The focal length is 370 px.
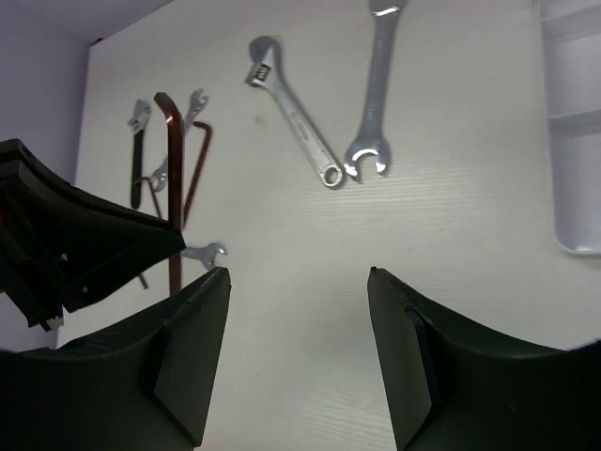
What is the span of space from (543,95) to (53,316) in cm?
39.7

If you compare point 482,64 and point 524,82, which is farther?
point 482,64

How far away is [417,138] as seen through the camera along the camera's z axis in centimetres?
36.1

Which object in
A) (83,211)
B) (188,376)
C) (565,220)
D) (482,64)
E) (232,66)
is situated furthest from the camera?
(232,66)

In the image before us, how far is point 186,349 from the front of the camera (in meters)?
0.095

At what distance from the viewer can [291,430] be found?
0.397m

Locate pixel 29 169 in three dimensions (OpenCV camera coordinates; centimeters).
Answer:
(-15.7, -3.2, 21.4)

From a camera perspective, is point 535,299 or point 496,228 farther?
point 496,228

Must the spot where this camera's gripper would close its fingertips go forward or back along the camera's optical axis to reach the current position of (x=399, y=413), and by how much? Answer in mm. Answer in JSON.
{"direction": "back", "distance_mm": 48}

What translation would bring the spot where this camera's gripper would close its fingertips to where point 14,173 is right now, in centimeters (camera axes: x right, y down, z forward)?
(-14.3, -4.6, 3.5)

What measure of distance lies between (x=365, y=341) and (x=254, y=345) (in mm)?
142

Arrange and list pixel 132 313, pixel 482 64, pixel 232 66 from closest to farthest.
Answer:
pixel 482 64 → pixel 232 66 → pixel 132 313

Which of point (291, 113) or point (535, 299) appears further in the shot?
point (291, 113)

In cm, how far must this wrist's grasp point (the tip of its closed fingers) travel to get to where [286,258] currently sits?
28.1

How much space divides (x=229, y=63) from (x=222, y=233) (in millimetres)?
245

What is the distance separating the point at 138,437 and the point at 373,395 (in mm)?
324

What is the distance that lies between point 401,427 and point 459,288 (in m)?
0.250

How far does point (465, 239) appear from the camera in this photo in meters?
0.326

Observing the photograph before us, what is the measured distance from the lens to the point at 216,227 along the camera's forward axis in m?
0.499

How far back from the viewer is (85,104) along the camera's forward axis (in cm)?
75.4

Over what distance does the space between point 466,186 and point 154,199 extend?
1.482 feet

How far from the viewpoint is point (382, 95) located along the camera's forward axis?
0.386m

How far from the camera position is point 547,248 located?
290 millimetres

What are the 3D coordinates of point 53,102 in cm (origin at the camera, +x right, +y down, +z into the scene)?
(-49.4, -24.5, 74.0)

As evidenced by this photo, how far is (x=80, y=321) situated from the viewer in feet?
2.178

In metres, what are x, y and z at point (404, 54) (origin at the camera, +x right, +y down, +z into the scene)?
(0.111, -0.175, 0.380)

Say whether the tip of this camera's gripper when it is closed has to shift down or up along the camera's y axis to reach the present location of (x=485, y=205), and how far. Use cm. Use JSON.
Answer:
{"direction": "up", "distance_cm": 3.7}
